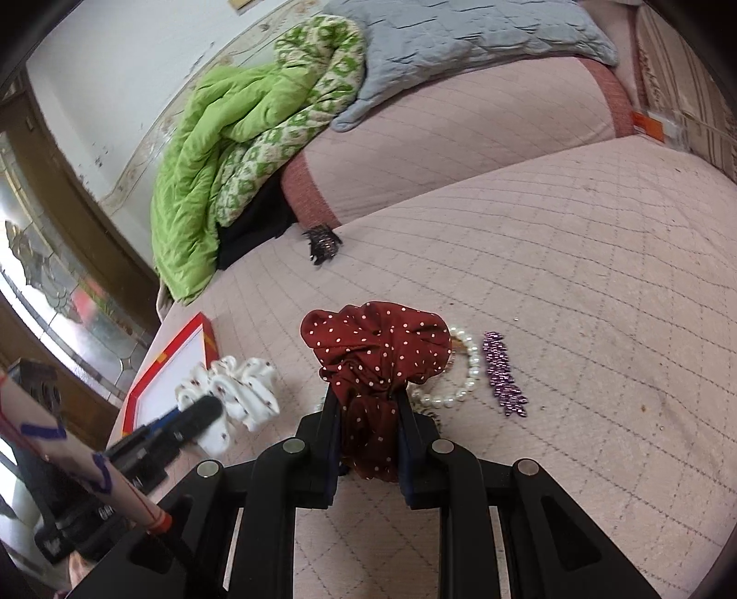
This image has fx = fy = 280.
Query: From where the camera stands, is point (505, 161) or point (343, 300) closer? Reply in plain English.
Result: Point (343, 300) is nearer.
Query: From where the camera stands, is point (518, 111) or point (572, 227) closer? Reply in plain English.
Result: Point (572, 227) is nearer.
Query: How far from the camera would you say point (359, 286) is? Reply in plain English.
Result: Its depth is about 33.9 cm.
